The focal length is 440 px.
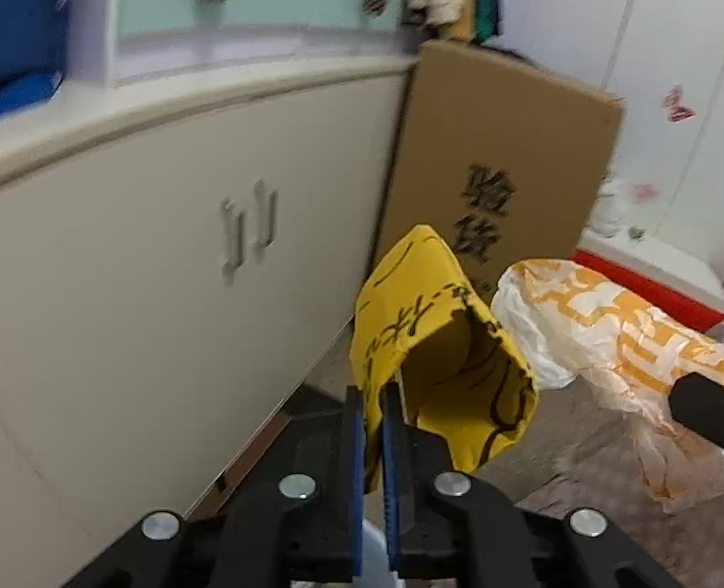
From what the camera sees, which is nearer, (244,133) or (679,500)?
(679,500)

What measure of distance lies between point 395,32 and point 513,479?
1113 mm

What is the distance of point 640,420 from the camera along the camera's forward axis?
13.4 cm

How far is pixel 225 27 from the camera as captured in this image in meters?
0.489

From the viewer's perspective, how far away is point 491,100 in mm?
786

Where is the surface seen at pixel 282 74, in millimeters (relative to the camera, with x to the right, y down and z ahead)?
(-103, -283, 510)

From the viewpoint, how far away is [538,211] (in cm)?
86.9

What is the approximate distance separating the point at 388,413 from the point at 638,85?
1.597 meters

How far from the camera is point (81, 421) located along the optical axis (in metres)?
0.388

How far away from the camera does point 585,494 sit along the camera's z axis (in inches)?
14.33

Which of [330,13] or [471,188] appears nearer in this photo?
[330,13]

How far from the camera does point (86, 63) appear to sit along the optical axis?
1.239 feet

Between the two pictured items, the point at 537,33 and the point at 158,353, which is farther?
the point at 537,33

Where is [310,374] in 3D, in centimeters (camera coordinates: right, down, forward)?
(-13.5, 21.2, 113.9)

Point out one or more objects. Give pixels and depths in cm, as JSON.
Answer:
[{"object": "long cream cabinet", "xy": [78, 276], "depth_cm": 33.2}, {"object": "yellow paper bag", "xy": [439, 354], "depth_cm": 14.6}]

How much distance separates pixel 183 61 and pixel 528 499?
0.688m

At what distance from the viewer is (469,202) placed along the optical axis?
92.3 centimetres

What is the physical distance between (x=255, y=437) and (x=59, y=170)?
0.786m
